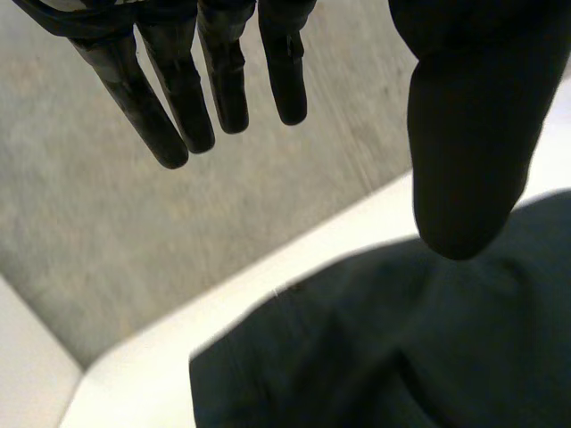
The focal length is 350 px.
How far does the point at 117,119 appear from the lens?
18.80 inches

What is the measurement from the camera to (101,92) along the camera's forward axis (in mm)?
463
